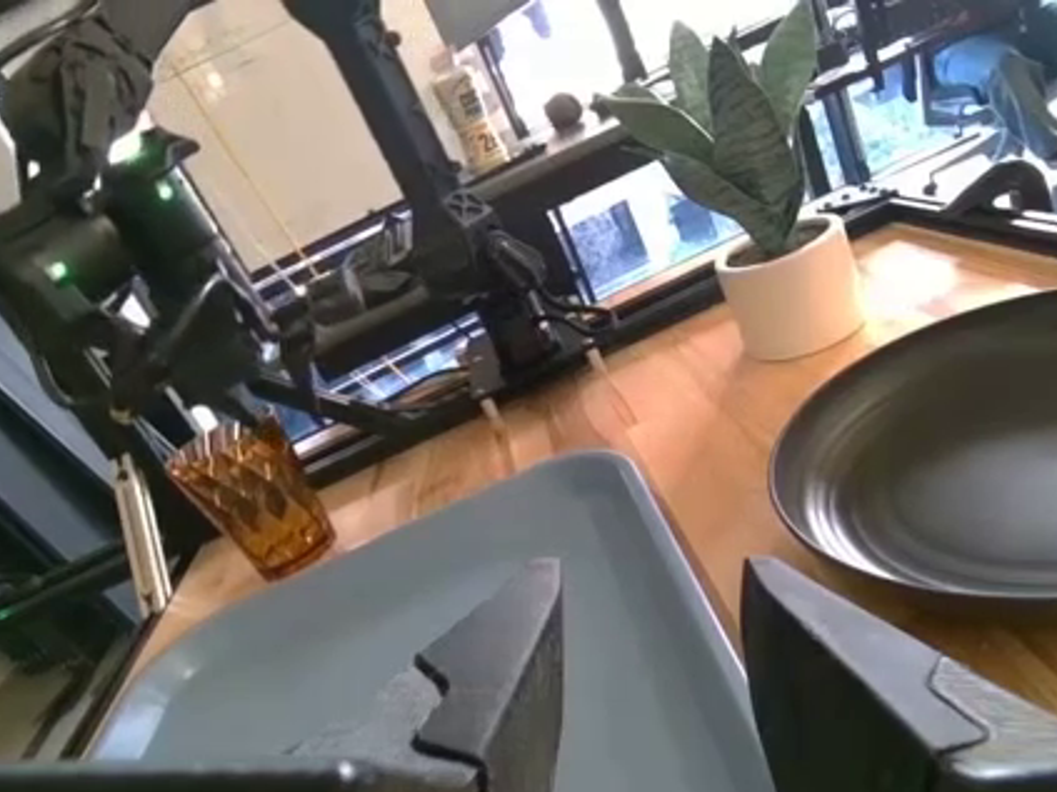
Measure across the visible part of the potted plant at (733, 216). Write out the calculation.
Real size ~ 21.8 cm
Edge pixels: (705, 47), (757, 357)
Apparent size = sqrt((757 - 705)**2 + (357 - 47)**2) = 314 px
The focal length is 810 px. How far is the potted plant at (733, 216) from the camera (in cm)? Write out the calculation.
Distance = focal length * real size / apparent size = 810 * 21.8 / 314 = 56.2 cm
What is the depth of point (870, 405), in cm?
45.3
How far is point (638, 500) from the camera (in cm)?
46.8
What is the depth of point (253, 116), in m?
2.89
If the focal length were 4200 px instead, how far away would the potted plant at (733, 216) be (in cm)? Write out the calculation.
Distance = focal length * real size / apparent size = 4200 * 21.8 / 314 = 291.6 cm
